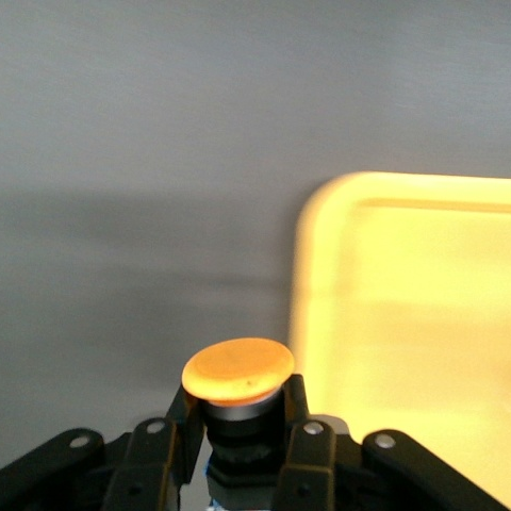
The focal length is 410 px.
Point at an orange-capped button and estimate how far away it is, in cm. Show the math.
Pixel: (237, 373)
Opposite edges: (182, 383), (294, 361)
Size in the image = √((294 − 182)² + (383 − 361)²) = 114 px
Actual size ≈ 3.9 cm
Depth = focal length × actual size ÷ size in the image = 410 × 3.9 ÷ 114 = 14.0 cm
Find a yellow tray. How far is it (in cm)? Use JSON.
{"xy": [329, 246], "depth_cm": 24.4}
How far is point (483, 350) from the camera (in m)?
0.287
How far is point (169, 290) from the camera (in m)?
0.290
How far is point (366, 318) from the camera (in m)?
0.284
